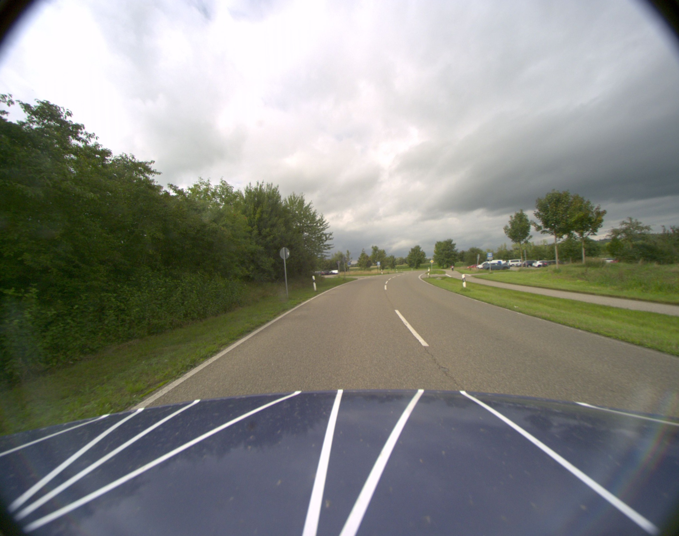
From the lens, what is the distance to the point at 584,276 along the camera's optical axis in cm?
1744

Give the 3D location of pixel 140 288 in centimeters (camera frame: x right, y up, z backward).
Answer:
(-539, -47, -641)

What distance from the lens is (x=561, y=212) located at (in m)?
19.3

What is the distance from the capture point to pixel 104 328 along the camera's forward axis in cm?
568

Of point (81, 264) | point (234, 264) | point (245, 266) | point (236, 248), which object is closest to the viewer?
point (81, 264)

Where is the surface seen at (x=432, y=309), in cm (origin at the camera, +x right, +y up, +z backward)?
(357, -151, -928)

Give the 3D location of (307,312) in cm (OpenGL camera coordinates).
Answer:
(-126, -157, -900)

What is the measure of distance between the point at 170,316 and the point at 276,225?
13.0 m

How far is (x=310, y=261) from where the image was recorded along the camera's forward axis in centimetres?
2441

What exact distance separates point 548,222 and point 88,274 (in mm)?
28409

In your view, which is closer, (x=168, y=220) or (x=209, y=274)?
(x=168, y=220)

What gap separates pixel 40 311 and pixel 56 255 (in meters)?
1.17

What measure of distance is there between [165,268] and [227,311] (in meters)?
3.33

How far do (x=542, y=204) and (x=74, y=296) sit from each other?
28.2m

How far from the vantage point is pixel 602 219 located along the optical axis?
22903 millimetres

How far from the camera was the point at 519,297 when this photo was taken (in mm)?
11863

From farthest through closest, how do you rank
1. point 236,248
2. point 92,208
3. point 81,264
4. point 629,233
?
1. point 629,233
2. point 236,248
3. point 81,264
4. point 92,208

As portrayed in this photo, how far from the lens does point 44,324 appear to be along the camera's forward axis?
4.05 m

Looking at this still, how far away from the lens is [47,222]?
4459mm

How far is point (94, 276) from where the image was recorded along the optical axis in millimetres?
5396

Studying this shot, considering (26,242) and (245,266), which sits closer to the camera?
(26,242)

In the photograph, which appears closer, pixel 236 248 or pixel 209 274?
pixel 209 274

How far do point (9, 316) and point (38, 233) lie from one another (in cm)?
203
